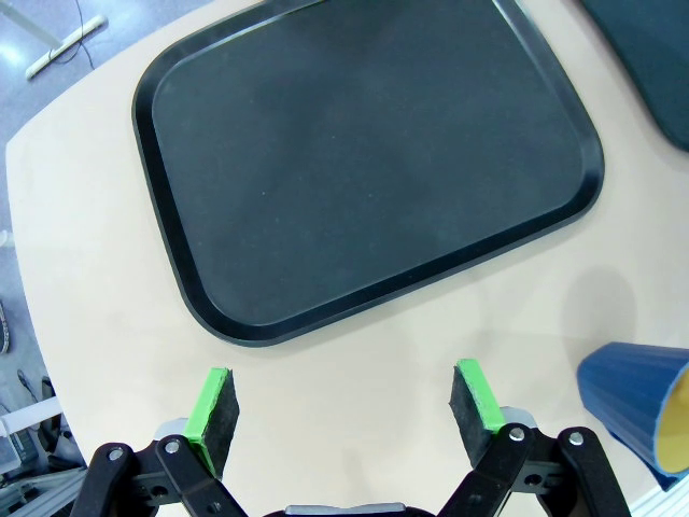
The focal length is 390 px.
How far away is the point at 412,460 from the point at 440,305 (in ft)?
0.401

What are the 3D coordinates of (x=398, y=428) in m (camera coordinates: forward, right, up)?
(0.273, 0.041, -0.121)

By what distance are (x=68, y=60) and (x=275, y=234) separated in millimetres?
1782

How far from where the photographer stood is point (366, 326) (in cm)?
27.7

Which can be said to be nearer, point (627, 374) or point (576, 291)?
point (627, 374)

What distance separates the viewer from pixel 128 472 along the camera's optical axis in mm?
87

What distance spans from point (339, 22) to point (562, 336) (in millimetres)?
311

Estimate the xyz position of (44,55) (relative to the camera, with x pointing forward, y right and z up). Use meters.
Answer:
(1.228, -1.394, 0.981)

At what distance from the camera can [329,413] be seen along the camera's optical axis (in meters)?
0.276

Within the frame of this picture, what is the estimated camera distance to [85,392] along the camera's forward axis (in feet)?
0.947

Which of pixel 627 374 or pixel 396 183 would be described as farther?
pixel 396 183

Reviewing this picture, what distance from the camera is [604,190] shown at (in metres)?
0.268

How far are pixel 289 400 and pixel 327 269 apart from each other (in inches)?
4.01

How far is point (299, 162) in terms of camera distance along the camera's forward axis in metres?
0.280

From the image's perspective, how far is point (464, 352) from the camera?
272mm

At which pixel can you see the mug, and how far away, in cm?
(636, 399), 17.8 cm

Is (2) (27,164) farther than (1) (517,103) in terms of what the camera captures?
Yes

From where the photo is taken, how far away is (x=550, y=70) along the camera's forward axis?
266 mm
